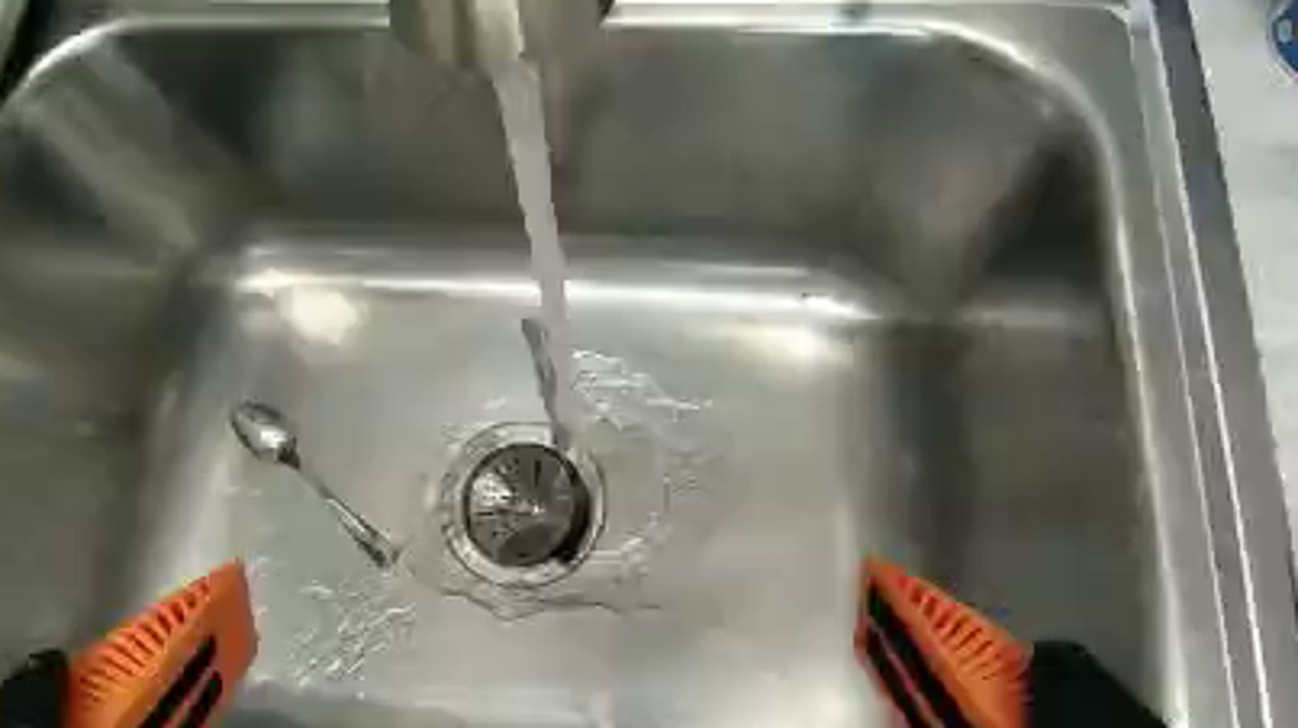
The drain at (523, 507) is roughly 10.7 cm across.
